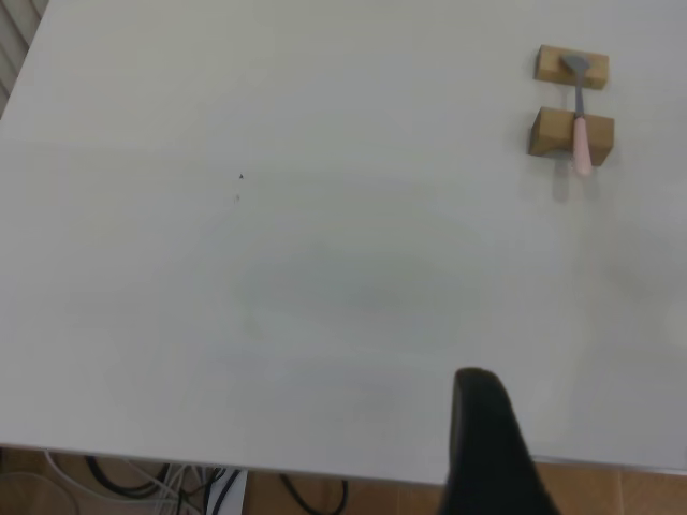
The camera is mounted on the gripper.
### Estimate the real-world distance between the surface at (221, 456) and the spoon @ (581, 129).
approx. 36.8 cm

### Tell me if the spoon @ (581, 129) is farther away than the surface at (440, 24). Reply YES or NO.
NO

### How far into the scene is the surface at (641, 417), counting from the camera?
approx. 46.6 cm

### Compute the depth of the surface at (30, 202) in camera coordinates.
approx. 53.2 cm

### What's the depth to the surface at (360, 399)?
approx. 46.7 cm

